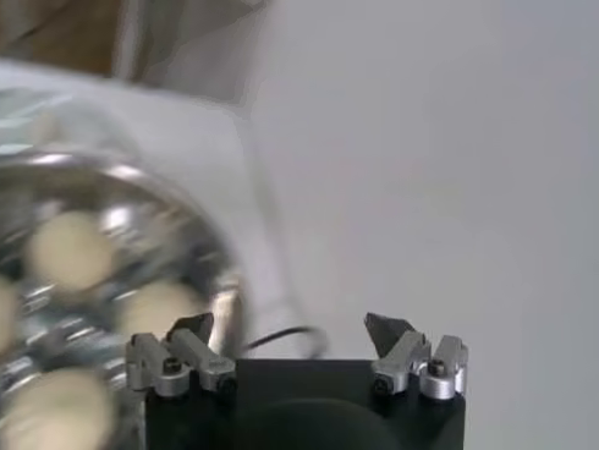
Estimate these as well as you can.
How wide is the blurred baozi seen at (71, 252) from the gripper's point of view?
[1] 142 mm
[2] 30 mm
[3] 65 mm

[3] 65 mm

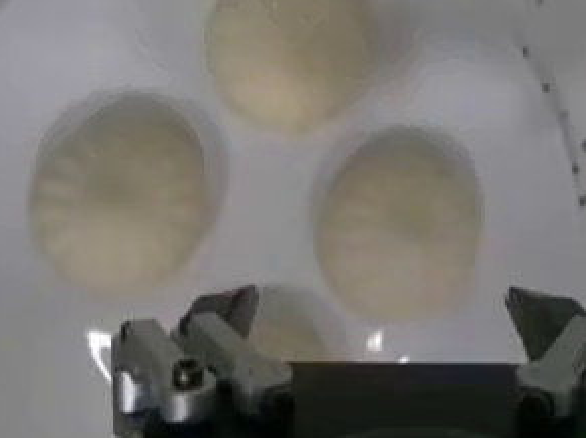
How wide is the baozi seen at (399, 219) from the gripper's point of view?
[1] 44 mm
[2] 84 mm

[2] 84 mm

